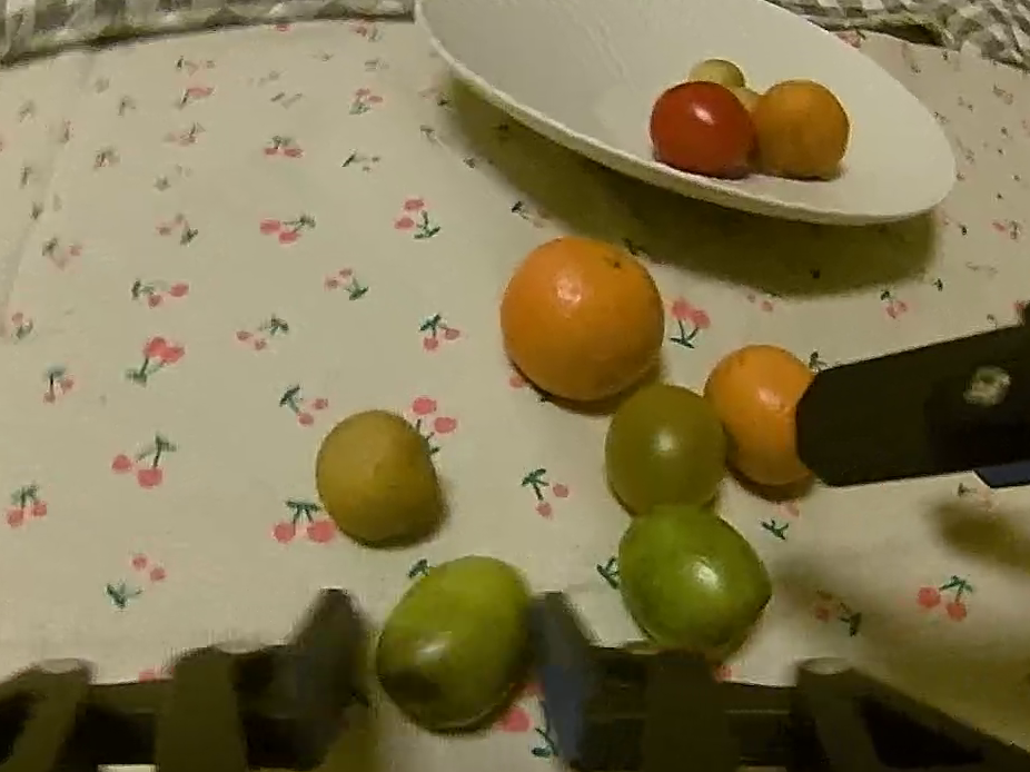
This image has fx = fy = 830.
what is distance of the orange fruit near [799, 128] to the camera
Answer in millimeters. 253mm.
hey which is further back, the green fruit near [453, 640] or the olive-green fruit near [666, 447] The olive-green fruit.
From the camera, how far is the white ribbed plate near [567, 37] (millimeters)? 316mm.
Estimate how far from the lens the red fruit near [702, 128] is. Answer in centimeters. 26.0cm.
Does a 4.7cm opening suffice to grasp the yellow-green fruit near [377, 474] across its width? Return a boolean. True
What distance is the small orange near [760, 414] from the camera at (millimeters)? 178mm.
